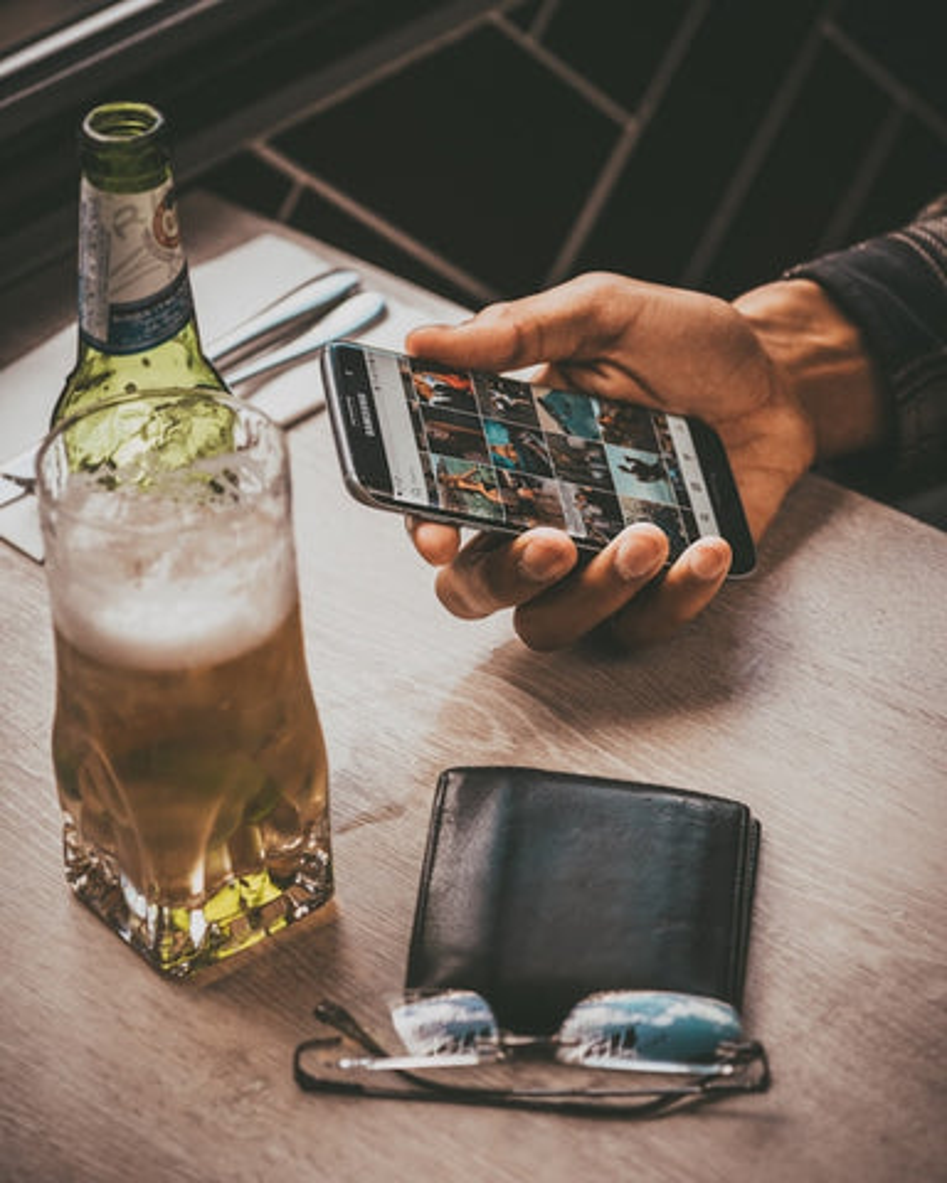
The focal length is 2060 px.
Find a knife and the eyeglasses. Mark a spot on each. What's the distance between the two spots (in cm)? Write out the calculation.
Knife: at (284, 316), depth ≈ 76.6 cm
Eyeglasses: at (536, 1061), depth ≈ 55.4 cm
Difference in the image plane ≈ 24.4 cm
Depth difference = 76.6 − 55.4 = 21.2 cm
Total distance = √(difference in the image plane² + depth difference²) = √(24.4² + 21.2²) = 32.3 cm
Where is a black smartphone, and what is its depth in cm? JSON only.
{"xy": [526, 454], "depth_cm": 68.2}
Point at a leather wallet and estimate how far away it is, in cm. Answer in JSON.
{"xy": [580, 890], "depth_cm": 57.6}
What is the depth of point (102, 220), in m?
0.587
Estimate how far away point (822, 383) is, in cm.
80.3
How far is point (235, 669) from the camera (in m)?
0.522
